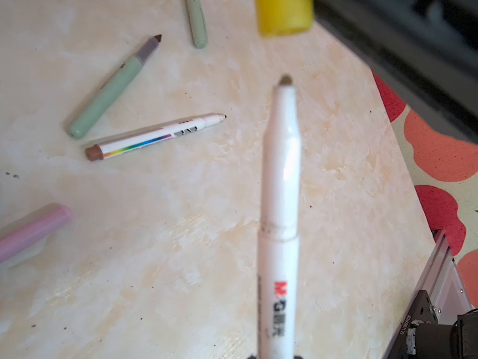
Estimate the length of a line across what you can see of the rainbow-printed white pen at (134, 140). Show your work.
Actual span ≈ 12.5 cm
Edge pixels: (86, 156), (222, 114)
Span in the image = sqrt((222 - 86)^2 + (156 - 114)^2) = 142 px
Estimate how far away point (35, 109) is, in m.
0.182
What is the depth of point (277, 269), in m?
0.066
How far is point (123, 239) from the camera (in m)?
0.201
